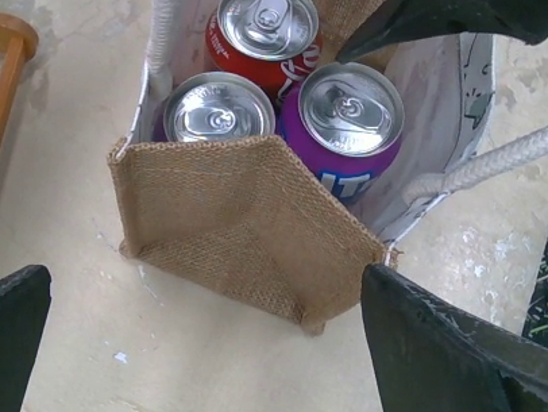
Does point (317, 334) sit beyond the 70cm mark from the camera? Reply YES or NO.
NO
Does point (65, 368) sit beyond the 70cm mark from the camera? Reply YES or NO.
NO
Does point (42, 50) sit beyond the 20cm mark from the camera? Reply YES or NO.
YES
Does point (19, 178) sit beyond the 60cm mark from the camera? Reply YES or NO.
NO
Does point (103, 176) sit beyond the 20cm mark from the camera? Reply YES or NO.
YES
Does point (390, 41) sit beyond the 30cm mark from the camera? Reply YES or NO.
NO
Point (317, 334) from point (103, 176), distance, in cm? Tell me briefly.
I'd say 17.8cm.
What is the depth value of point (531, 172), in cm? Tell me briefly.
40.5cm.
